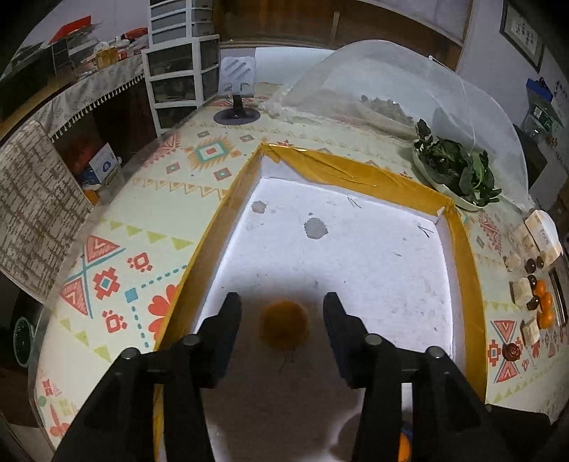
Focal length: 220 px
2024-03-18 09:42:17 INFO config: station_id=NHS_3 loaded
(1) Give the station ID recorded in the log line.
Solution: NHS_3
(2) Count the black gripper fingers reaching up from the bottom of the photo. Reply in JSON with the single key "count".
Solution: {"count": 2}
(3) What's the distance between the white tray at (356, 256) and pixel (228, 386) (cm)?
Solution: 14.8 cm
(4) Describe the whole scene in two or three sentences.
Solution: A black two-fingered gripper reaches over a table covered with a patterned cloth, where a shallow white-bottomed box with yellowish edges sits with a round orange object inside. Behind it are a leafy green plant, clear plastic sheeting and a small stand with a dark base. White shelving and other household clutter fill the background.
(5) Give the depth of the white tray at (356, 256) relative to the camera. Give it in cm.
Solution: 18.8 cm
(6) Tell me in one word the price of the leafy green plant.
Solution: Unknown
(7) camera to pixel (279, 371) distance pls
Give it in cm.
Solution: 12.9 cm
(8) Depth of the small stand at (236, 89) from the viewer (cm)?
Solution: 27.8 cm
